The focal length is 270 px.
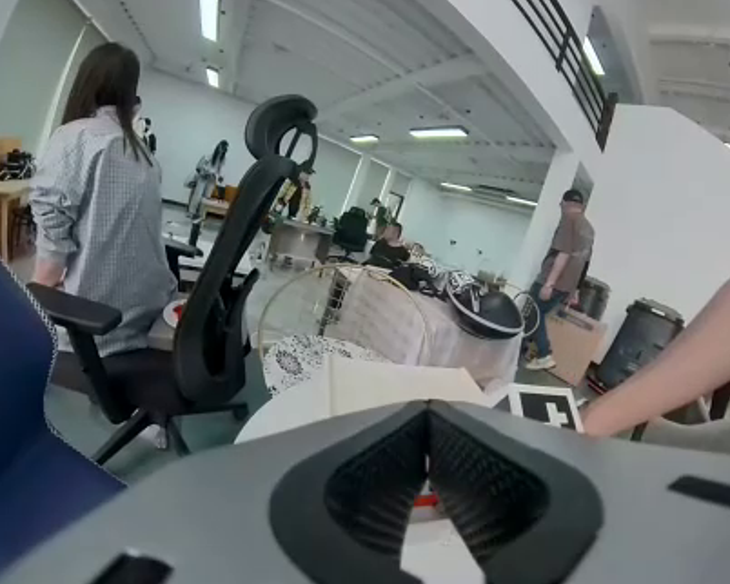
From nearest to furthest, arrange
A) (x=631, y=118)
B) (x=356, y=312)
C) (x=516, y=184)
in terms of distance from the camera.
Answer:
(x=356, y=312) < (x=631, y=118) < (x=516, y=184)

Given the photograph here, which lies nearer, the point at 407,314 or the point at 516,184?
the point at 407,314

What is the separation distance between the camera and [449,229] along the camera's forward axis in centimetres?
577.6

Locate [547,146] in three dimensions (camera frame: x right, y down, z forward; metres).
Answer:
(2.346, -1.946, 2.784)

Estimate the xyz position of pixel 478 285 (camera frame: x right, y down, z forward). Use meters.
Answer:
(0.465, -0.022, 1.063)

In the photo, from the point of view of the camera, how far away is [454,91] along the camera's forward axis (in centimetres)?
251.4

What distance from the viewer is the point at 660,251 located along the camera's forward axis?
194.8cm

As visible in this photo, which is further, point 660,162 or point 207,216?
point 207,216

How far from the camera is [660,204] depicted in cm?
192.7

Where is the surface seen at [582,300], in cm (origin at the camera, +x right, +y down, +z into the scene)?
(218.2, 12.4, 224.1)

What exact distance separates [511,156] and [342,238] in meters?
3.218

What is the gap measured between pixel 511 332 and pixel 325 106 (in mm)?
5133

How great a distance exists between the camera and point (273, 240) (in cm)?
380.2

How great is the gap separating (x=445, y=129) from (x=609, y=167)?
2.261 meters

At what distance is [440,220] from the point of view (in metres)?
5.876

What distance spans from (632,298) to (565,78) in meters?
2.617

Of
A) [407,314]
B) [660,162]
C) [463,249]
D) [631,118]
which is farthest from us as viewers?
[463,249]

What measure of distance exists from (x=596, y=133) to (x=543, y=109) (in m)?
1.842

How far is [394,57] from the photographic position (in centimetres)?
227.5

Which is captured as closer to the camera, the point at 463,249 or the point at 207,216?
the point at 207,216

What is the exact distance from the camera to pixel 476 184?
492.6 cm

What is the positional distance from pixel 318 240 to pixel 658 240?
4.502 meters

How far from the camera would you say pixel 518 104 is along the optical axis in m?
2.192
